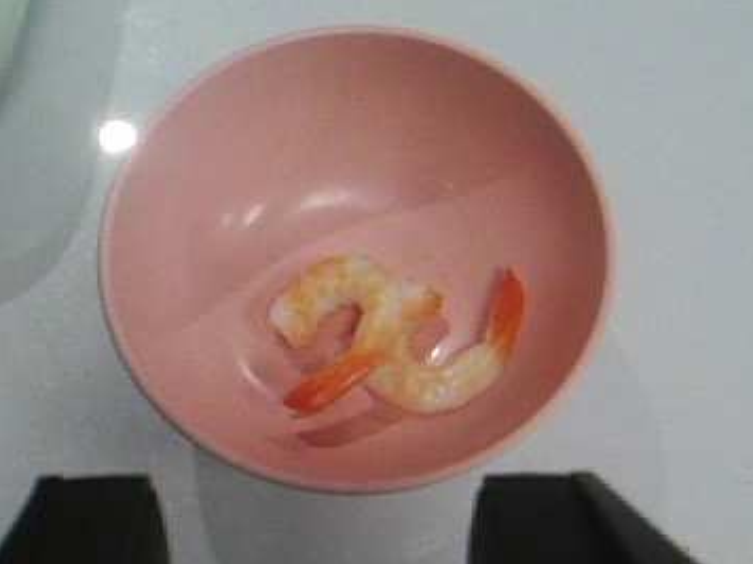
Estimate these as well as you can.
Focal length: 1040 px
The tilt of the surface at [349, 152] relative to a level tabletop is 55°.
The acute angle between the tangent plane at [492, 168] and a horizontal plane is 58°.
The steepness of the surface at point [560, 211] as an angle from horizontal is 66°.
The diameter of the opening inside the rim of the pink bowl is 126 mm.
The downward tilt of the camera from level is 66°.
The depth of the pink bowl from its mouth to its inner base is 48 mm.
